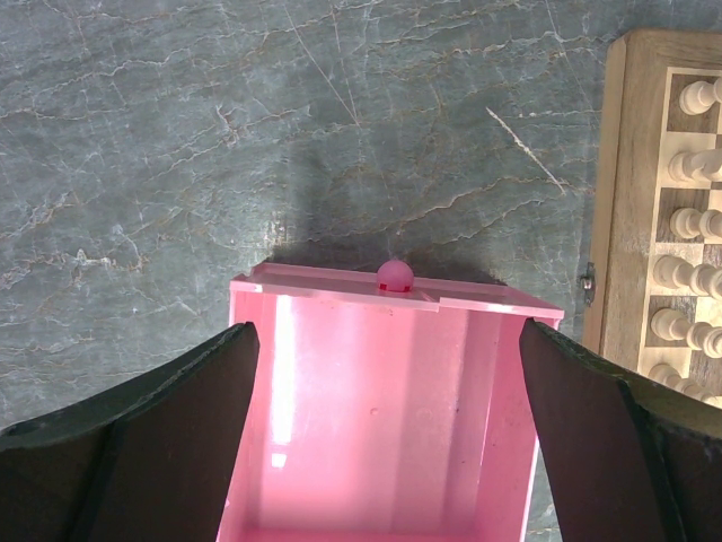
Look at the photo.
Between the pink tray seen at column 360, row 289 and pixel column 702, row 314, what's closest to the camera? The pink tray seen at column 360, row 289.
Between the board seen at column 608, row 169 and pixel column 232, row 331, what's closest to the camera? Pixel column 232, row 331.
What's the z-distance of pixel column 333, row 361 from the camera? 11.3 in.
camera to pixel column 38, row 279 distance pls 11.1 in.
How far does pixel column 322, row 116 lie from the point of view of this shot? 10.8 in.
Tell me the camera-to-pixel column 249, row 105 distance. 10.7 in.
